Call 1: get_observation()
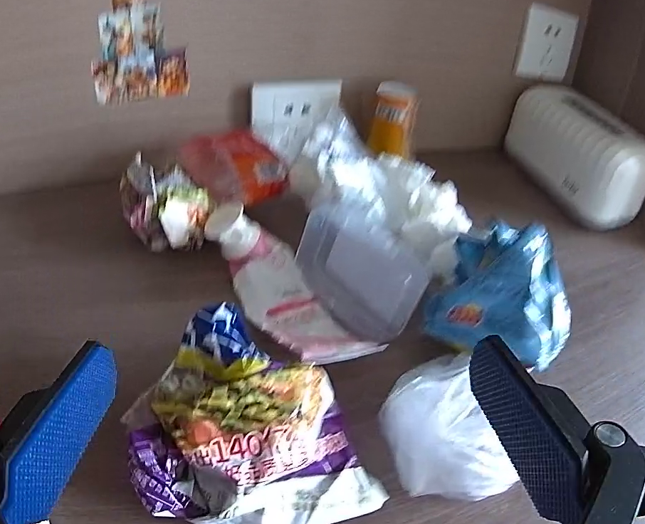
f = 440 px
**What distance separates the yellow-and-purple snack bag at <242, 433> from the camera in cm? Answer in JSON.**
{"estimate_cm": 15.9}

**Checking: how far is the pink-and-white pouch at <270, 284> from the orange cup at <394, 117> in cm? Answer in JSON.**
{"estimate_cm": 18.3}

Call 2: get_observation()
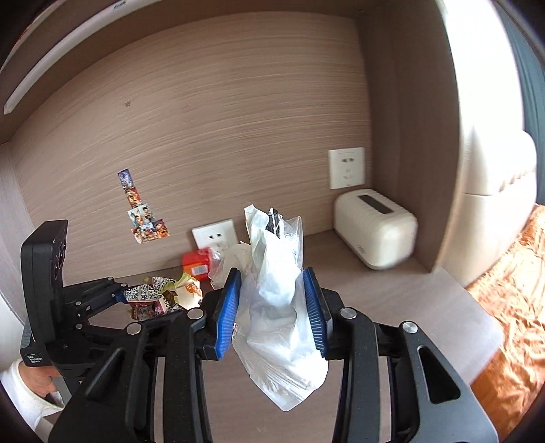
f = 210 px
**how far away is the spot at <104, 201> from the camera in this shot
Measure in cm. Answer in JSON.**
{"estimate_cm": 33.6}

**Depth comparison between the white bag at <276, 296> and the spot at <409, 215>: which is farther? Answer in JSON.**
{"estimate": "spot at <409, 215>"}

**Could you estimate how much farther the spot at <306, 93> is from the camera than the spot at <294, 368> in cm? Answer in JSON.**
{"estimate_cm": 24.2}

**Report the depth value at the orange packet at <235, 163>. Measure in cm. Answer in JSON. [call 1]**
{"estimate_cm": 32.1}

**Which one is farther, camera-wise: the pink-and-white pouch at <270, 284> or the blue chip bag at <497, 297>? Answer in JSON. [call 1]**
{"estimate": "pink-and-white pouch"}

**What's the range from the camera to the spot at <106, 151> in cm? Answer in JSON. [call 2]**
{"estimate_cm": 29.5}

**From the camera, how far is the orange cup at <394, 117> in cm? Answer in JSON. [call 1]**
{"estimate_cm": 35.8}

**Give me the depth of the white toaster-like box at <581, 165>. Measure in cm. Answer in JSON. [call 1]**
{"estimate_cm": 35.9}

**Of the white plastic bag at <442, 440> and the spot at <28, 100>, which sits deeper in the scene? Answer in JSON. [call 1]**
{"estimate": "spot at <28, 100>"}

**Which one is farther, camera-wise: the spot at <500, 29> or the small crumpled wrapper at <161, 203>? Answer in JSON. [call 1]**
{"estimate": "spot at <500, 29>"}

